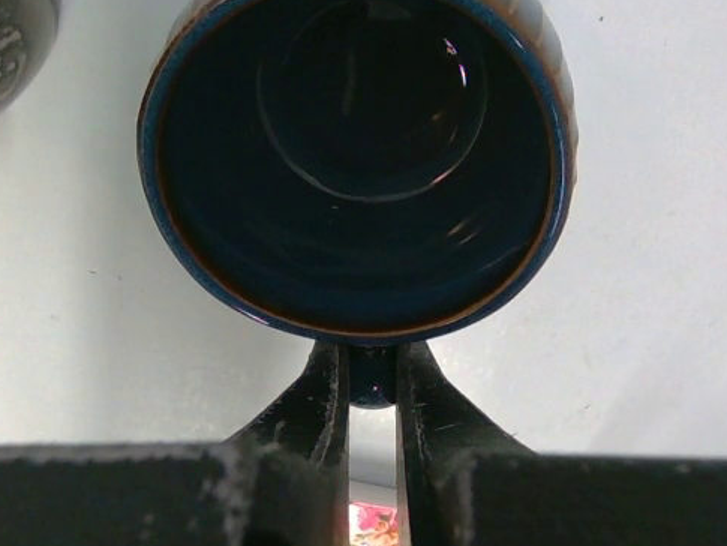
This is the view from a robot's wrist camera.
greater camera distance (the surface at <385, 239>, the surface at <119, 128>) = The surface at <119, 128>
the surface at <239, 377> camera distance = 204 millimetres
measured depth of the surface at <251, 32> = 120 millimetres
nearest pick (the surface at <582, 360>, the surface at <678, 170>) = The surface at <678, 170>
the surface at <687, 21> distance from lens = 150 millimetres
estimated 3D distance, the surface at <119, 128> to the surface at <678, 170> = 161 millimetres
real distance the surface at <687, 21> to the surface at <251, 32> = 113 millimetres
